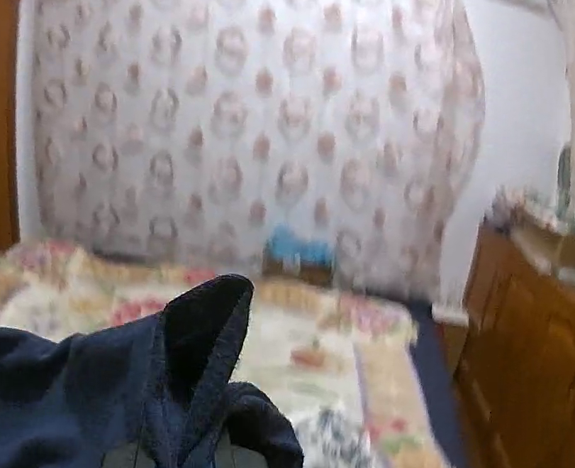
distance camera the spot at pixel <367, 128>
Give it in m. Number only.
1.92

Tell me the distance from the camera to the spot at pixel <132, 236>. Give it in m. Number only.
2.13

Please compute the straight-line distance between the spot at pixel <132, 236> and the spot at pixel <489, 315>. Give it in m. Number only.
1.74

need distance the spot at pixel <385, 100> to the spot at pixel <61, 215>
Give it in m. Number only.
1.74

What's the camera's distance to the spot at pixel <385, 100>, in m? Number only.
1.88

